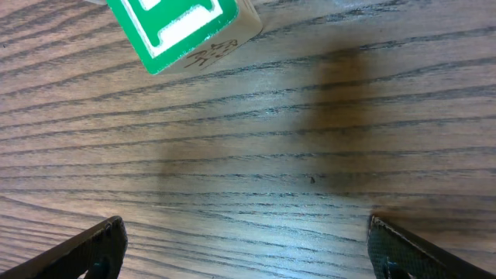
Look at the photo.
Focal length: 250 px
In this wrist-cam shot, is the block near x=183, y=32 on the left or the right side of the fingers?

Left

